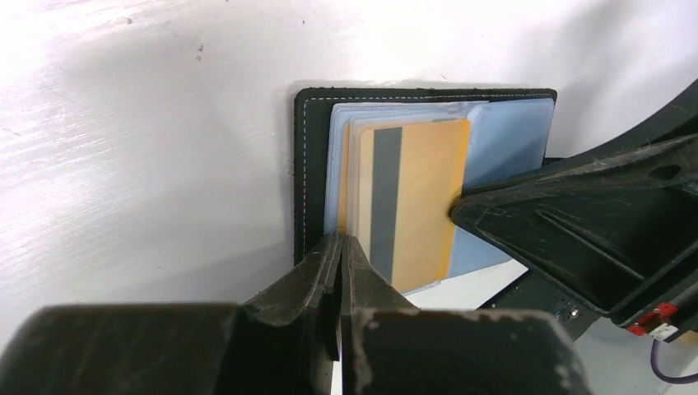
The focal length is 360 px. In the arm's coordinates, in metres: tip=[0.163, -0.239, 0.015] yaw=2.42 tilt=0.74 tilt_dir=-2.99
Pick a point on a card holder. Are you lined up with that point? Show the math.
Card holder: at (316, 99)
Spot straight below the gripper: (333, 233)
Offset right in the picture ≈ -0.009 m
Offset up in the picture ≈ 0.057 m
Picture right, in the arm's axes = (cos(yaw), sin(yaw)) = (cos(2.42), sin(2.42)) = (-0.751, 0.661)
Picture up, in the arm's axes = (-sin(yaw), cos(yaw)) = (-0.661, -0.751)
Move = offset right × picture right + offset up × picture up = -0.009 × (-0.751, 0.661) + 0.057 × (-0.661, -0.751) = (-0.031, -0.049) m
Goal = tip + move = (0.163, -0.239) + (-0.031, -0.049) = (0.132, -0.288) m
Length of the move = √((-0.031)² + (-0.049)²) = 0.058 m
Lined up (within 0.02 m)? 0.058 ≥ 0.02, so no
